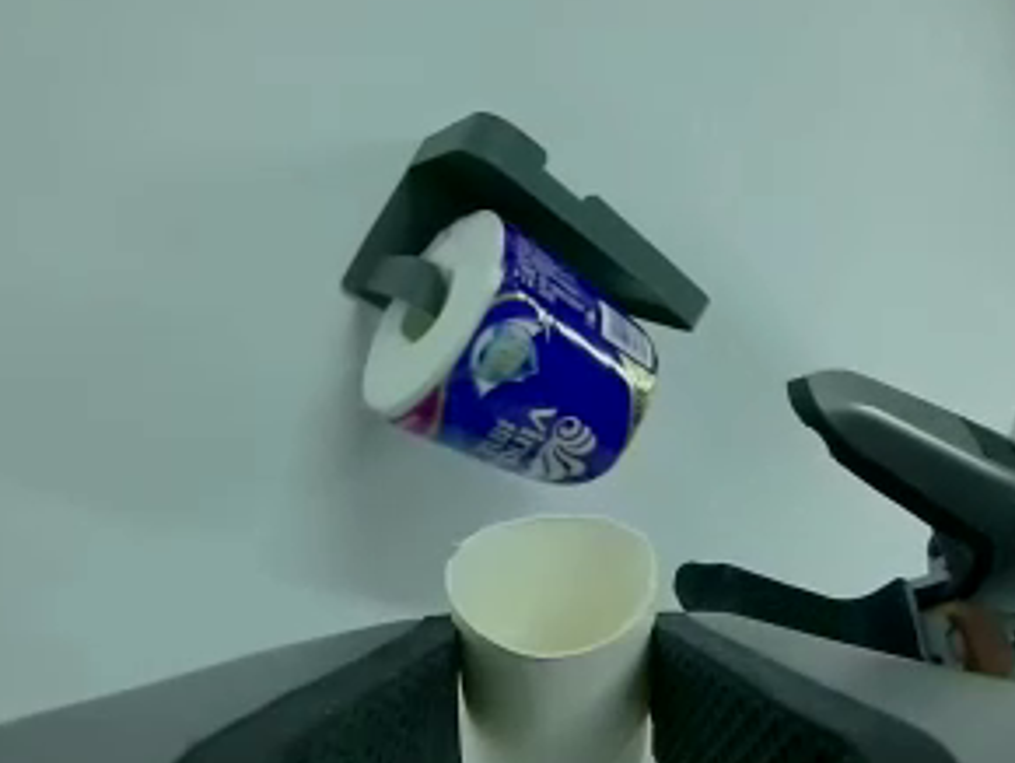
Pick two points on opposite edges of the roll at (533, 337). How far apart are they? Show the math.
Actual size ≈ 8.5 cm
Opposite edges: (459, 451), (574, 275)
Size in the image = √((574 − 459)² + (451 − 275)²) = 210 px
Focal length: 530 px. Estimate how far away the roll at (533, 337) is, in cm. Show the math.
Depth = focal length × actual size / size in the image = 530 × 8.5 / 210 = 21.5 cm
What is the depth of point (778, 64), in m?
0.409
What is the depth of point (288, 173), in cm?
25.5
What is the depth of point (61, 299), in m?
0.210
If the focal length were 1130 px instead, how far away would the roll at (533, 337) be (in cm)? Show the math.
Depth = focal length × actual size / size in the image = 1130 × 8.5 / 210 = 45.7 cm
